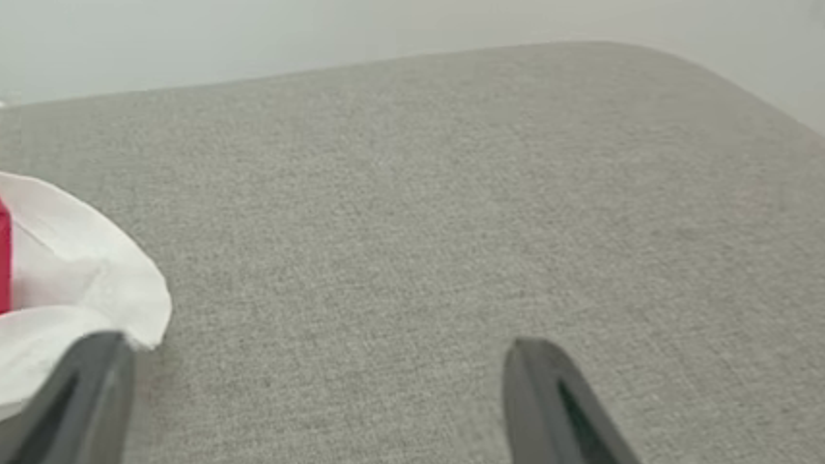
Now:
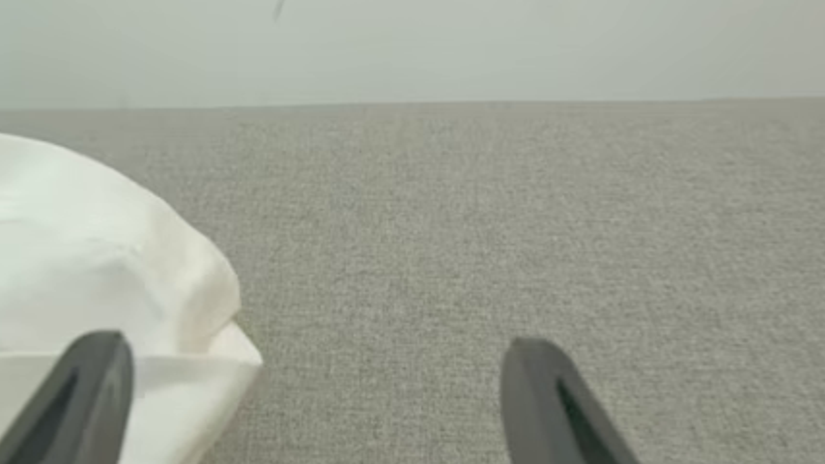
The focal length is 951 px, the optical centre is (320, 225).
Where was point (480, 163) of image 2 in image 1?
[41, 161]
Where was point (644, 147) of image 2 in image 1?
[204, 127]
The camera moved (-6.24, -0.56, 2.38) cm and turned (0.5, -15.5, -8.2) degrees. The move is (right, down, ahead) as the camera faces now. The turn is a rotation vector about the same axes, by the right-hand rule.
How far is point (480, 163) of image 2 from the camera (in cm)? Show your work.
In image 1: (41, 161)
Lens distortion: small
With the camera's turn undone = (41, 161) rotated by (-0.5, 15.5, 8.2) degrees = (316, 152)
Parallax in x = 316 - 480 = -164 px
Pixels from centre = 316 - 320 = -4 px
Depth = (focal length * move right - pixels from centre * move ahead) / parallax = (951 * (-6.24) - (-4) * 2.38) / (-164) = (-5934.24 - (-9.52)) / (-164) = -5924.72 / (-164) = 36.1 cm
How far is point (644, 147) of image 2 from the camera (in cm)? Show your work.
In image 1: (204, 127)
Lens distortion: small
With the camera's turn undone = (204, 127) rotated by (-0.5, 15.5, 8.2) degrees = (477, 138)
Parallax in x = 477 - 644 = -167 px
Pixels from centre = 477 - 320 = 157 px
Depth = (focal length * move right - pixels from centre * move ahead) / parallax = (951 * (-6.24) - 157 * 2.38) / (-167) = (-5934.24 - 373.66) / (-167) = -6307.9 / (-167) = 37.8 cm
